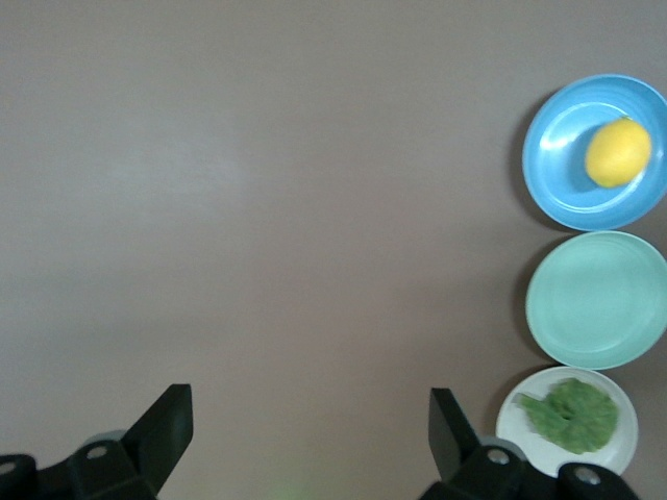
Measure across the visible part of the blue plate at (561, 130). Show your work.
Physical size ≈ 19.7 cm
Opposite edges: (595, 76), (595, 229)
Apparent size = 229 - 76 = 153 px
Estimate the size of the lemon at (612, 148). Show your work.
Physical size ≈ 6.9 cm
Opposite edges: (596, 132), (638, 173)
Apparent size = √((638 - 596)² + (173 - 132)²) = 59 px
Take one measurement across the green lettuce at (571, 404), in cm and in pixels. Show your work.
Physical size ≈ 9.7 cm
Opposite edges: (553, 442), (583, 382)
Apparent size = √((583 - 553)² + (442 - 382)²) = 67 px
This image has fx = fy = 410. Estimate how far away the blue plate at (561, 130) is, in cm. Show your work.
Depth = focal length · physical size / apparent size = 410 · 19.7 / 153 = 52.8 cm
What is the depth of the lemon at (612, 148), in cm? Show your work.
Depth = focal length · physical size / apparent size = 410 · 6.9 / 59 = 47.9 cm
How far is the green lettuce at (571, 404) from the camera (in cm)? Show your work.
Depth = focal length · physical size / apparent size = 410 · 9.7 / 67 = 59.4 cm
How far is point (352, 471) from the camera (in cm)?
62.6
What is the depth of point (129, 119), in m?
0.551
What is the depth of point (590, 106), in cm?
52.4
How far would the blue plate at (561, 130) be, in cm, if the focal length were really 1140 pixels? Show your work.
Depth = focal length · physical size / apparent size = 1140 · 19.7 / 153 = 146.8 cm
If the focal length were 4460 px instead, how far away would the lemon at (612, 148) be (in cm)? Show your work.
Depth = focal length · physical size / apparent size = 4460 · 6.9 / 59 = 521.6 cm
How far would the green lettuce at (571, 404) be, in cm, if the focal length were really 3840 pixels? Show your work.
Depth = focal length · physical size / apparent size = 3840 · 9.7 / 67 = 555.9 cm
